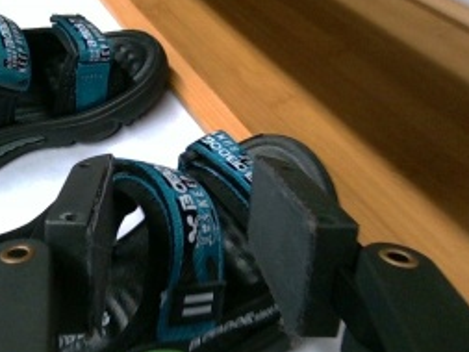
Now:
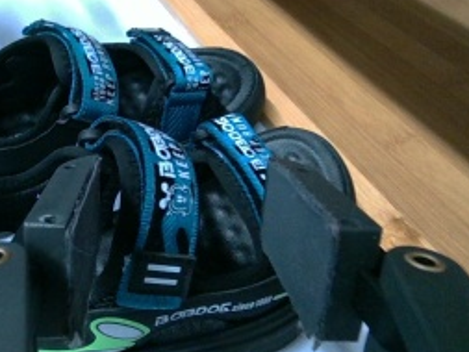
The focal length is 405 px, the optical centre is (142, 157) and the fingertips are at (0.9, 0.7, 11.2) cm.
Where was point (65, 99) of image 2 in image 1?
out of view
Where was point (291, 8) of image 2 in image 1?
out of view
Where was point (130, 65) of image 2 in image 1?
[56, 49]
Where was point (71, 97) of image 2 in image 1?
out of view
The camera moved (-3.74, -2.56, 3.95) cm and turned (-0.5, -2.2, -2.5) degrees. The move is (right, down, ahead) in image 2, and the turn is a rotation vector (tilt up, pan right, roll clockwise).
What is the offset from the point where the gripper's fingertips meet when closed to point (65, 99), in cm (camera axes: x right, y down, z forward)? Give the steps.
Same point in image 1: out of view, so can't triangulate
Depth ≈ 16.4 cm
Right of the camera = (x - centre x) · depth / focal length = (65 - 142) · 16.4 / 405 = -3.1 cm
Down from the camera = (y - centre y) · depth / focal length = (99 - 157) · 16.4 / 405 = -2.3 cm
From the fingertips = (right, down, depth) - fingertips = (-3.1, -2.3, 16.4) - (0.9, 0.7, 11.2) = (-4.0, -3.0, 5.2) cm
Would the fingertips close on that exact spot? no
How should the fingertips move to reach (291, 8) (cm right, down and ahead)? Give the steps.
Same point in image 1: out of view, so can't triangulate
Depth ≈ 30.6 cm
Right of the camera ≈ 11.4 cm
Down from the camera ≈ -11.4 cm
From the fingertips = (right, down, depth) - fingertips = (11.4, -11.4, 30.6) - (0.9, 0.7, 11.2) = (10.5, -12.1, 19.4) cm
Would the fingertips close on that exact spot? no
